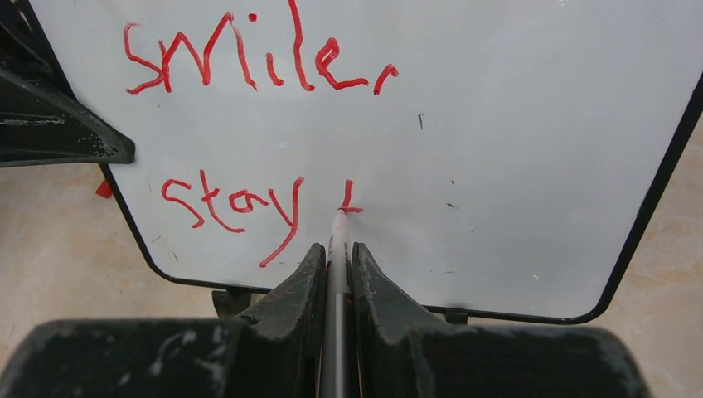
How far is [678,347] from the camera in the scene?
224mm

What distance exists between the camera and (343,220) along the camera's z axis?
0.642 feet

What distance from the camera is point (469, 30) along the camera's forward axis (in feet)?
0.465

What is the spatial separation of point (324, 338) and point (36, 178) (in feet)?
1.314

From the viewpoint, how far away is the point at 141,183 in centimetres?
22.1

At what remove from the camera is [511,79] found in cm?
14.9

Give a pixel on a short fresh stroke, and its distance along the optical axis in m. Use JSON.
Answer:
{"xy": [349, 201], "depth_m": 0.198}

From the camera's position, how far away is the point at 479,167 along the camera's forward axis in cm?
17.3

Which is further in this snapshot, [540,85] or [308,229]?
[308,229]

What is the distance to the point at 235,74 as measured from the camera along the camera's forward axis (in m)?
0.171

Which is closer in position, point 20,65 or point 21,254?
point 20,65

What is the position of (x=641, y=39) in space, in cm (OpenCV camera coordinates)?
(10.8, -6.1, 13.2)

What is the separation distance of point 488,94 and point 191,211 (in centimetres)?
18.3

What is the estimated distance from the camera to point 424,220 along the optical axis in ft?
0.640

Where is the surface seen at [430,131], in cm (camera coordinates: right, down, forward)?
(3.7, -3.3, 16.7)

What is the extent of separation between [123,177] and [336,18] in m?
0.167

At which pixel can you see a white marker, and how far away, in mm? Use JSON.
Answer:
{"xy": [338, 236], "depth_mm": 168}

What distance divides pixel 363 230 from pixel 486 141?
82 millimetres

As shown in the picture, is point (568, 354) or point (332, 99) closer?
point (568, 354)
